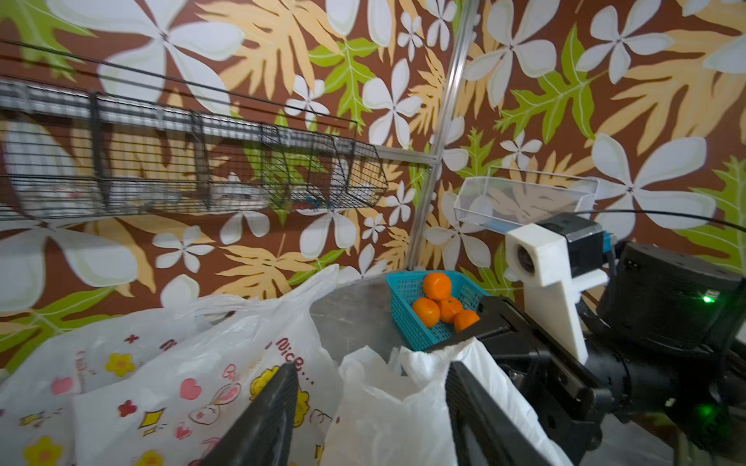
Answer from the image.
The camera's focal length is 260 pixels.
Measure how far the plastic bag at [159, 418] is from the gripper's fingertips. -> 391 mm
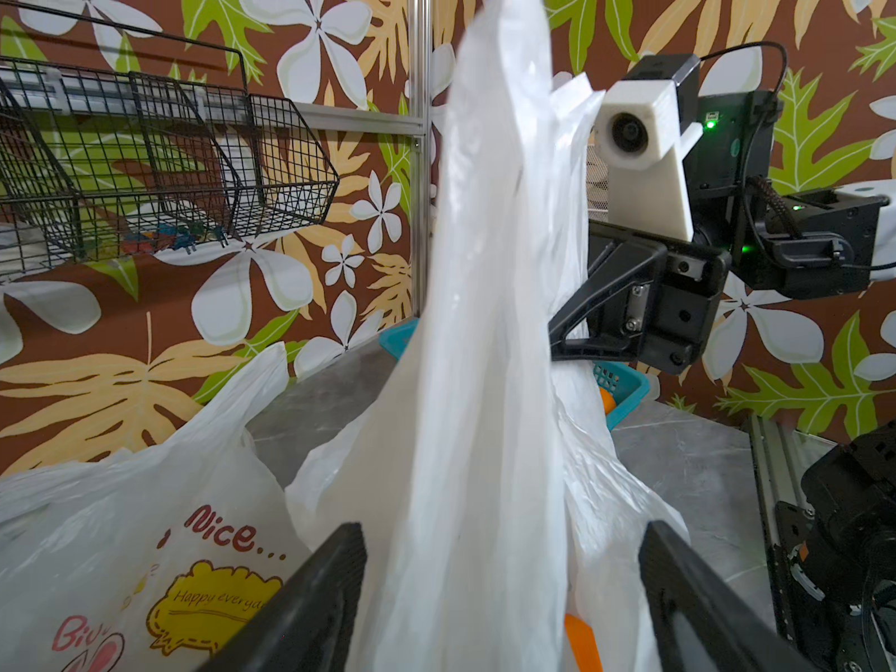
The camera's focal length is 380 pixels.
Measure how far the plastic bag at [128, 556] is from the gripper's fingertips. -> 356 mm
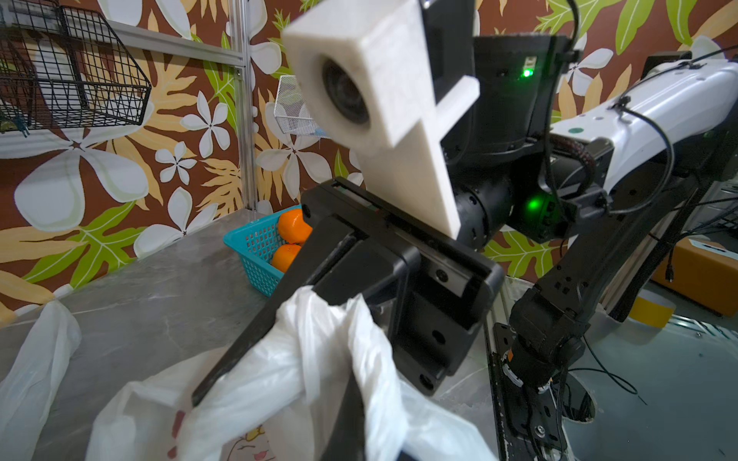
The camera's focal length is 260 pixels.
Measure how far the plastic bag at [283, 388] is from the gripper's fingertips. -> 30 mm
